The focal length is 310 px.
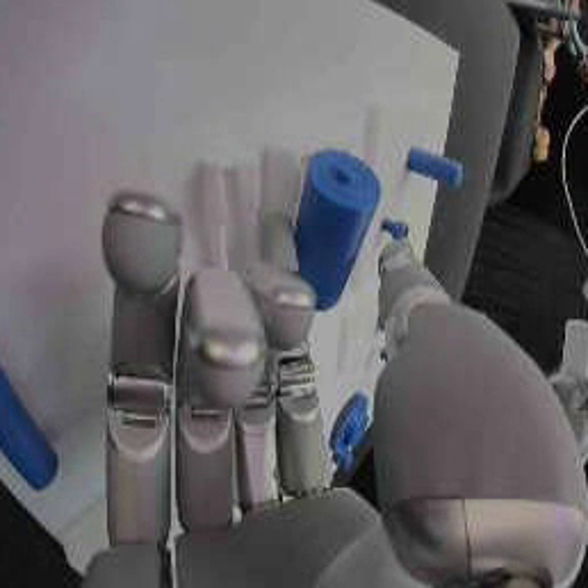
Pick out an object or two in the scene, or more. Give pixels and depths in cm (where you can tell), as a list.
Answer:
- loose blue peg (1, 411)
- upright blue cylinder (336, 217): 12.1 cm

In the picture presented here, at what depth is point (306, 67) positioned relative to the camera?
0.127m

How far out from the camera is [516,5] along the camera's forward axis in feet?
2.447

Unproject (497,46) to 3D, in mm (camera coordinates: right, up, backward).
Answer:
(290, 301, -336)

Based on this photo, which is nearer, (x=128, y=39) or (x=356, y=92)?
(x=128, y=39)

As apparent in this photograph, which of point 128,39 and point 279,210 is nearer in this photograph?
point 128,39

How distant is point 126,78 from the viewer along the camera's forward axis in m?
0.081

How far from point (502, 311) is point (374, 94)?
1644 mm

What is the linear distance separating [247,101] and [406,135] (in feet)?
0.476

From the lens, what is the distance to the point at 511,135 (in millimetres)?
1084

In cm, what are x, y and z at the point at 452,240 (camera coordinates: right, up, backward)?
(25.2, 7.2, -44.7)

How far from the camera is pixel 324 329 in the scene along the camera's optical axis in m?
0.216

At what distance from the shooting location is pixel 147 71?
84 millimetres

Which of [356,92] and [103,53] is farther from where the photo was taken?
[356,92]

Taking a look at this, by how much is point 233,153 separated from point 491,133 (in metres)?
0.517

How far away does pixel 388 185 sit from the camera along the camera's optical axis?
21.1 cm

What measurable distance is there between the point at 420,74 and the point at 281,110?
14.0 cm

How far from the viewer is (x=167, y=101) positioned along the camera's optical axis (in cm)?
9.3
